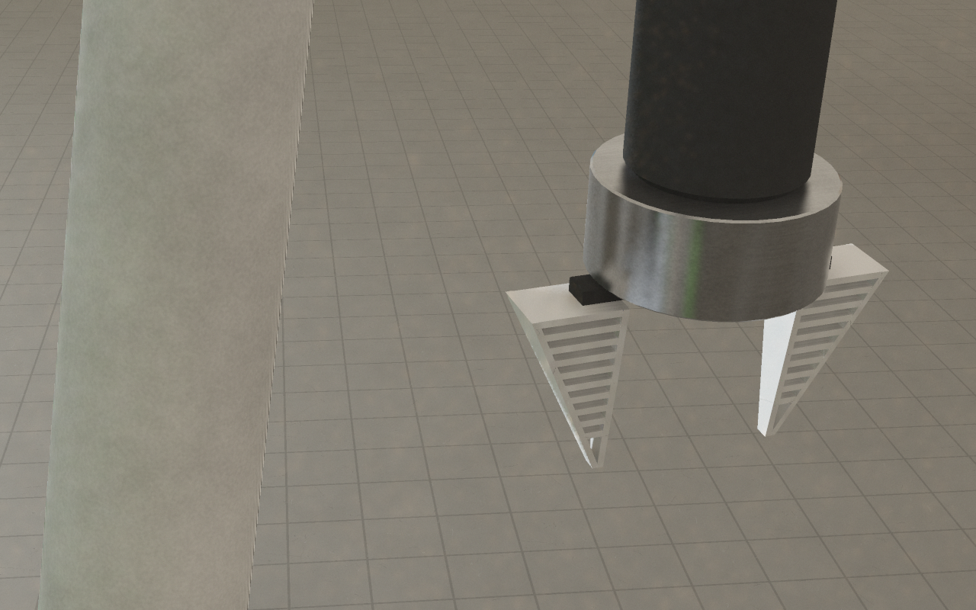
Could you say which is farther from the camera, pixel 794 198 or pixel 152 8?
pixel 794 198

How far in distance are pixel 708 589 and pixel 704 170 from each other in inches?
17.29

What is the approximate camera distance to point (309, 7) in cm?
30.2

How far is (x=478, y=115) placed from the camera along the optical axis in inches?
70.64

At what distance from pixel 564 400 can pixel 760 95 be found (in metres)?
0.126

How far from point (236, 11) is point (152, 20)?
16 millimetres

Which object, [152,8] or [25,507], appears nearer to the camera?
[152,8]

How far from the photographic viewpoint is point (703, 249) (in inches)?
18.58

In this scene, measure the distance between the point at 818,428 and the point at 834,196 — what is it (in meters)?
0.585

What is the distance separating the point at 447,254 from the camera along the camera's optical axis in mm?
1352

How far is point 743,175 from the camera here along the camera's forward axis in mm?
471

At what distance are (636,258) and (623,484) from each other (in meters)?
0.501

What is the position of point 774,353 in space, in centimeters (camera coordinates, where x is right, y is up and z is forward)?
(10.5, -1.8, 55.0)

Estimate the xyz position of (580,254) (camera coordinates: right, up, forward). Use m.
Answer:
(0.084, 0.046, 1.360)

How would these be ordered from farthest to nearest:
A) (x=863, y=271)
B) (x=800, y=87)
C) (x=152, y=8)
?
1. (x=863, y=271)
2. (x=800, y=87)
3. (x=152, y=8)

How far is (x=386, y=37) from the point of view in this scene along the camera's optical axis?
2.179 meters

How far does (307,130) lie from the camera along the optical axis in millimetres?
1718

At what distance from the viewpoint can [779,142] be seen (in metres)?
0.469

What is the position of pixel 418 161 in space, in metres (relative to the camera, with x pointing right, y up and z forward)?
(-0.075, 0.155, 1.615)

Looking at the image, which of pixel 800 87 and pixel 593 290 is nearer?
pixel 800 87

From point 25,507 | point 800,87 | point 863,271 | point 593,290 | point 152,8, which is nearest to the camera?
point 152,8

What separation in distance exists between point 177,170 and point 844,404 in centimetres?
86.2

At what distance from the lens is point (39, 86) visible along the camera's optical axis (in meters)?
1.871
